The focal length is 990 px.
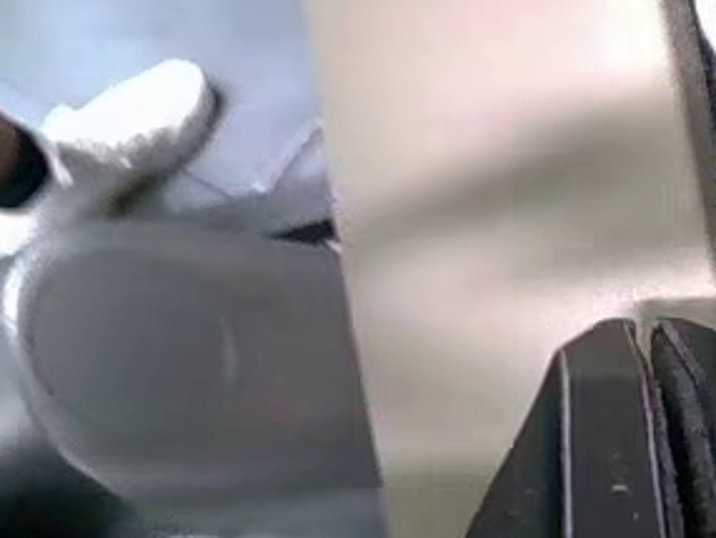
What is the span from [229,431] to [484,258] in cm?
21.9

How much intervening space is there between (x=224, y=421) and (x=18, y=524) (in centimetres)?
6.4

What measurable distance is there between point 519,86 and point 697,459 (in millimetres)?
61

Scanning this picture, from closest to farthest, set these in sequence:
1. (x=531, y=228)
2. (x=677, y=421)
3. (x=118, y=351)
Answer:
(x=677, y=421) < (x=531, y=228) < (x=118, y=351)

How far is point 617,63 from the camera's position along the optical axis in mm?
110

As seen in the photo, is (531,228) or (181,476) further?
(181,476)

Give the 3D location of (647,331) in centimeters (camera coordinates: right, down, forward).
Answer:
(3.0, 0.7, 10.1)

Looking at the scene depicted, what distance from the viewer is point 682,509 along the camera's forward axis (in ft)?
0.221

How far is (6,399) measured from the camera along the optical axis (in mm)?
280

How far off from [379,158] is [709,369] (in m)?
0.063

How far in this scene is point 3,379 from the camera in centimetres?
28.0

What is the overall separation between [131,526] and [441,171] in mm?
221

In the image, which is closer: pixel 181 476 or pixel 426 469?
pixel 426 469

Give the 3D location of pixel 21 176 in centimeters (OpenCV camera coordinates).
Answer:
(-35.2, -9.8, 110.4)

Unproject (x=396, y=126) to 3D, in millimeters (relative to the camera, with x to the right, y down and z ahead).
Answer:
(5, -18, 128)

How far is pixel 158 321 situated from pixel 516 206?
0.217 m

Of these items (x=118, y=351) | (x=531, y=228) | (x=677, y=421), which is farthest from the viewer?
(x=118, y=351)

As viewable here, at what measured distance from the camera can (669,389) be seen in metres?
0.078

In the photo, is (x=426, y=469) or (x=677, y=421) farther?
(x=426, y=469)

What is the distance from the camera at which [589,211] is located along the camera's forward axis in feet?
0.357

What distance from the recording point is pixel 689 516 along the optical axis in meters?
0.067

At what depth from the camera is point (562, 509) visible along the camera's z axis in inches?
2.63

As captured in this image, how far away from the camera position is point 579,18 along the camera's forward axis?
11.5cm
